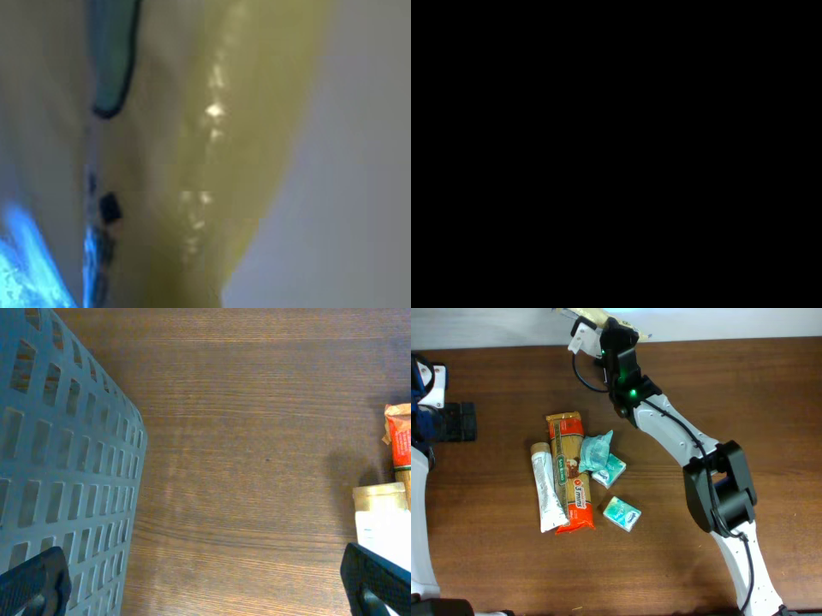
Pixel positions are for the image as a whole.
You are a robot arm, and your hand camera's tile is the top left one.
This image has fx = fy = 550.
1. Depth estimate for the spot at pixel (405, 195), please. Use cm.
21.4 cm
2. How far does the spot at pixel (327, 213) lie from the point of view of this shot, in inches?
8.5 in
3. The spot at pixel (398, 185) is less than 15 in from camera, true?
yep
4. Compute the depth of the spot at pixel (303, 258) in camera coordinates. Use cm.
22.3 cm
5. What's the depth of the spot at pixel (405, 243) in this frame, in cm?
21.9 cm
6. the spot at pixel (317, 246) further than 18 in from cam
nope
